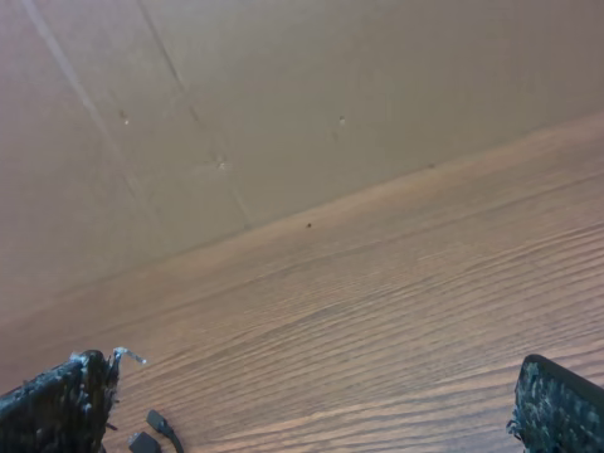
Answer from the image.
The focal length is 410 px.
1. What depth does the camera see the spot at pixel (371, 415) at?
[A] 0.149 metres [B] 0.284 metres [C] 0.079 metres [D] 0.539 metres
[B]
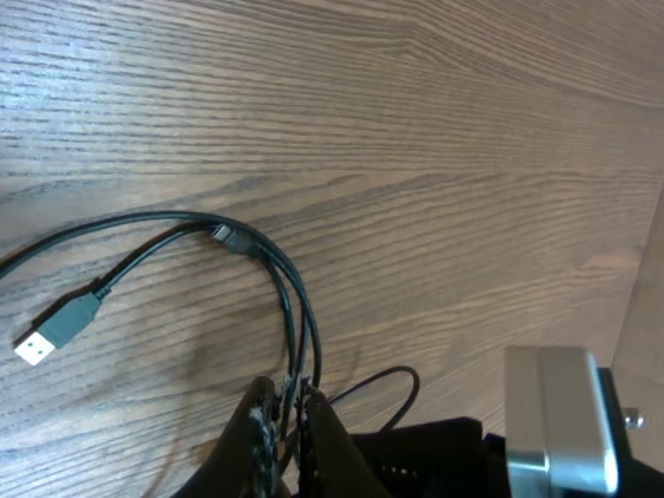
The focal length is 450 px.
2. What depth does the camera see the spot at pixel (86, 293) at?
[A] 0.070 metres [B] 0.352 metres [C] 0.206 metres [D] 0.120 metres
[C]
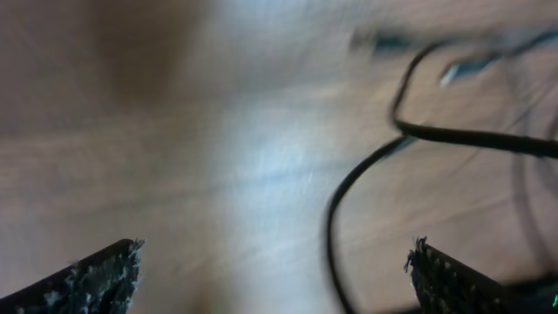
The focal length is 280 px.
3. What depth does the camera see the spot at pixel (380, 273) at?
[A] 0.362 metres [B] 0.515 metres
[A]
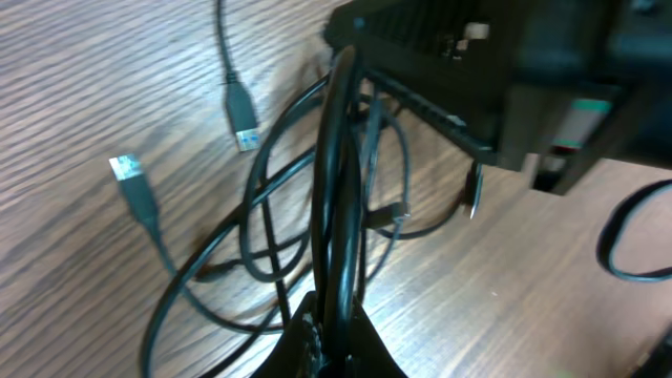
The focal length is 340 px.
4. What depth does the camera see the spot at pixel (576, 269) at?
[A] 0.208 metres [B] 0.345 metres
[B]
